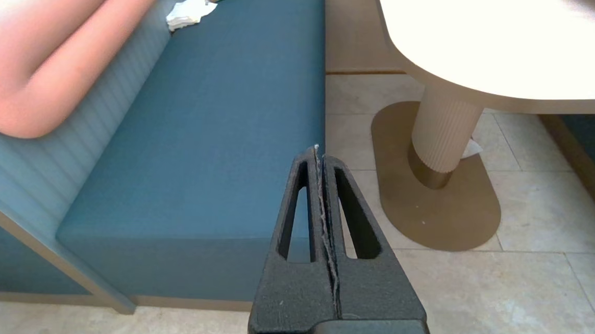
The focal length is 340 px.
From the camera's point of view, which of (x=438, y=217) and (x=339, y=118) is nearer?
(x=438, y=217)

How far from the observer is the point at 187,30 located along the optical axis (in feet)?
3.584

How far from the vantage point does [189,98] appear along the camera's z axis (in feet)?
2.760

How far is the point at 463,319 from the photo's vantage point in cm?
93.0

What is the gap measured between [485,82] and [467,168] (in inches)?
38.62

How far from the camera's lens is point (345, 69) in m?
1.708

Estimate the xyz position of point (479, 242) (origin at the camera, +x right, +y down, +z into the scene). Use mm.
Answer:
(570, 239, 1076)

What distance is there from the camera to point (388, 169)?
1289 millimetres

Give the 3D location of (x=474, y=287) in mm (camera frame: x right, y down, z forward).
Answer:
(513, 352, 987)

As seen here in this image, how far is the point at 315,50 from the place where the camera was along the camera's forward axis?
38.59 inches

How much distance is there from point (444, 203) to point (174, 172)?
909mm

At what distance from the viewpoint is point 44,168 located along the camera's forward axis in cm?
57.1

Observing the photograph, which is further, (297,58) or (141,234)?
(297,58)

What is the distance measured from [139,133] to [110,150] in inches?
2.84

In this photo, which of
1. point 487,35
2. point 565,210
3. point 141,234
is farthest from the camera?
point 565,210

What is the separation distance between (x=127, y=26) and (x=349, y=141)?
0.903 m

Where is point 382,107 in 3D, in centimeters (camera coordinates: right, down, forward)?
(37.4, -26.4, 152.8)

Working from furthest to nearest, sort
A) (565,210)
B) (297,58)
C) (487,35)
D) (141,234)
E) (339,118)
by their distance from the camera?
(339,118) → (565,210) → (297,58) → (141,234) → (487,35)

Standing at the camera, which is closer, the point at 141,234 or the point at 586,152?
the point at 141,234

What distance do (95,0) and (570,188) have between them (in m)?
1.519

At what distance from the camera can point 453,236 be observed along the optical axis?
109.1cm

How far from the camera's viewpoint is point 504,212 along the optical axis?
1.162m

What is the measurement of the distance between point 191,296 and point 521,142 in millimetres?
1344
